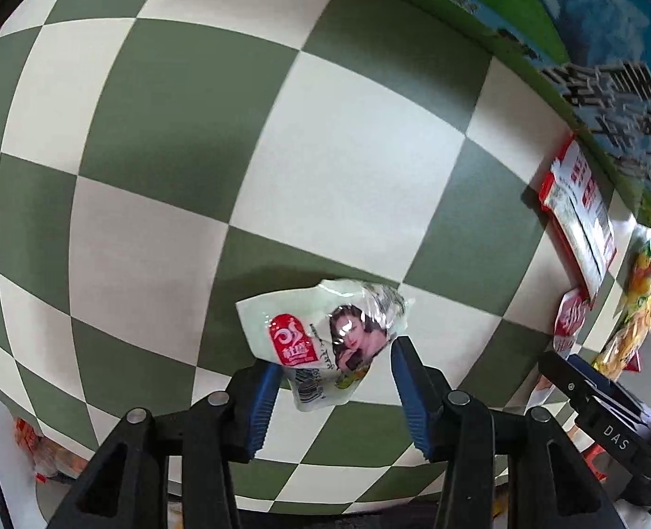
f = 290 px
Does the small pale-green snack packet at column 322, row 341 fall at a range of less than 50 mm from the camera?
no

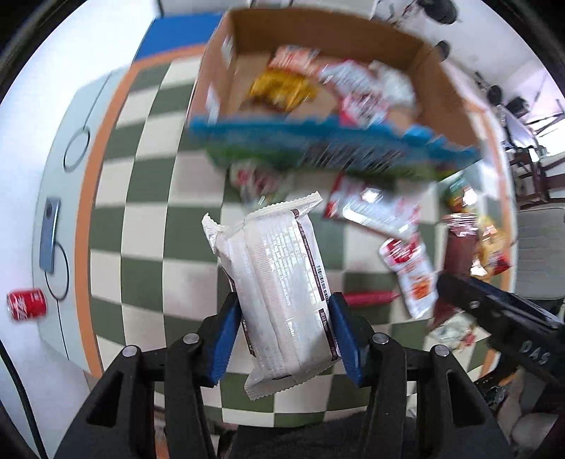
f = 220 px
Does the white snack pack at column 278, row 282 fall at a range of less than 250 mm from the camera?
yes

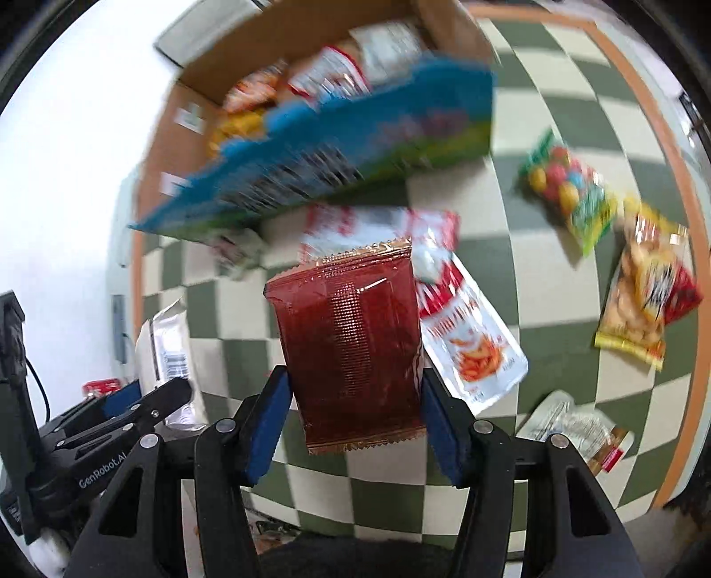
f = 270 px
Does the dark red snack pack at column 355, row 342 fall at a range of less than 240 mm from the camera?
yes

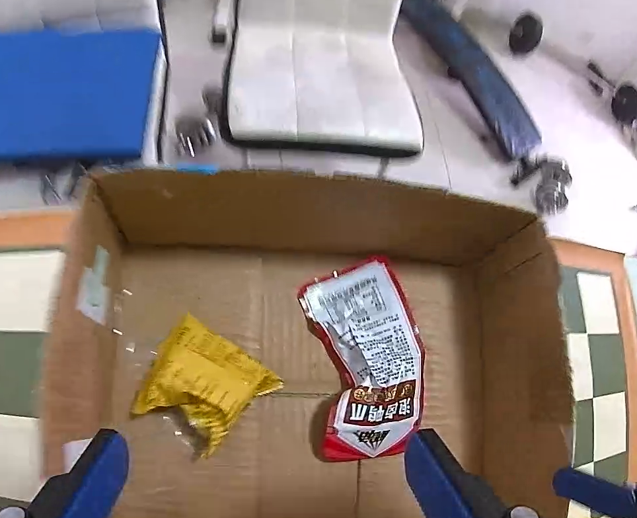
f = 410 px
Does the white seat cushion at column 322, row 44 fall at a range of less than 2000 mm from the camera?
yes

